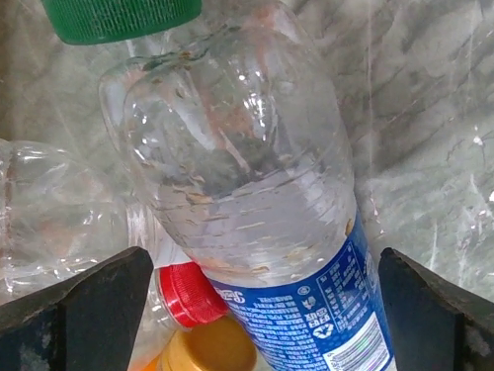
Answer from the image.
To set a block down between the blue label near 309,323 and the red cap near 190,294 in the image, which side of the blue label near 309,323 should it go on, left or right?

left

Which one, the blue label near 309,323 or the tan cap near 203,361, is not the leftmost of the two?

the blue label

